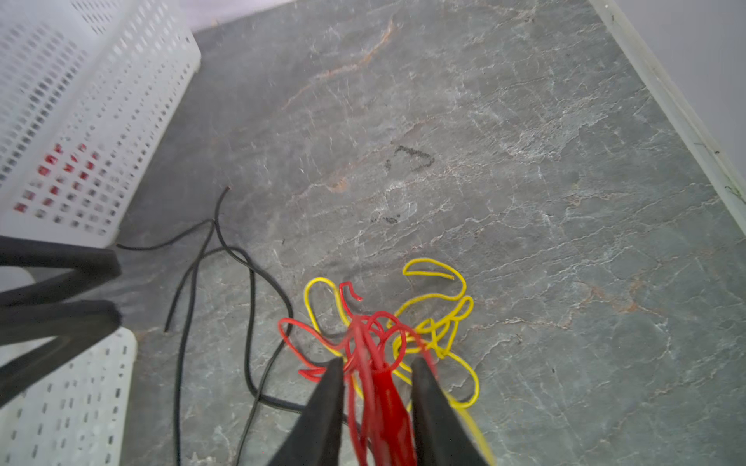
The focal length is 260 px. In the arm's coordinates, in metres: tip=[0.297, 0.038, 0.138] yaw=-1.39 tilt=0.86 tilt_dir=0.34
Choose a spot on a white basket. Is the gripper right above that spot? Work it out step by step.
White basket: at (99, 62)
Spot straight below the gripper: (374, 372)
Error right in the picture ~ -0.254 m
Error up in the picture ~ 0.227 m
Picture right, in the arm's axes = (cos(yaw), sin(yaw)) = (cos(-1.39), sin(-1.39)) = (0.180, -0.984)
Picture up, in the arm's axes = (-sin(yaw), cos(yaw)) = (0.984, 0.180)
Move = error right * picture right + error up * picture up = -0.254 * (0.180, -0.984) + 0.227 * (0.984, 0.180) = (0.178, 0.291) m
Goal = tip + move = (0.297, 0.038) + (0.178, 0.291) = (0.475, 0.329) m
Length of the move = sqrt(0.178**2 + 0.291**2) = 0.341 m
Lined up (within 0.02 m)? 0.341 >= 0.02, so no
